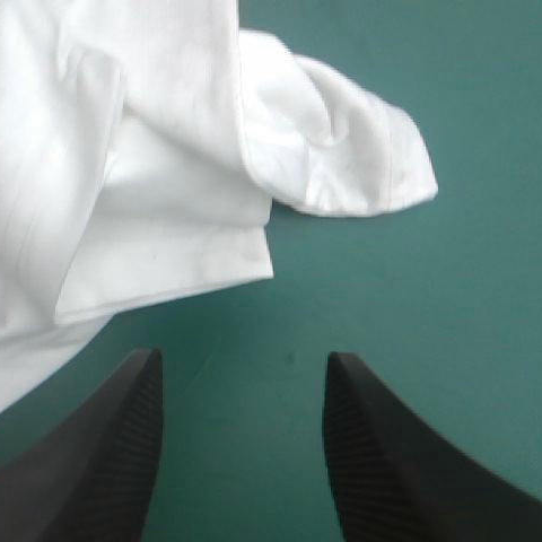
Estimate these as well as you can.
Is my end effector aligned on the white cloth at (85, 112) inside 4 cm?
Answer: No.
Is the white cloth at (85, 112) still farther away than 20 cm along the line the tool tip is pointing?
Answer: No.
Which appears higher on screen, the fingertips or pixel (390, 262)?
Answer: Pixel (390, 262).
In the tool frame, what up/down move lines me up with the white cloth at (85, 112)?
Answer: Up 4.7 cm.
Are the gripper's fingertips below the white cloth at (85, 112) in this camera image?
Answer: Yes.
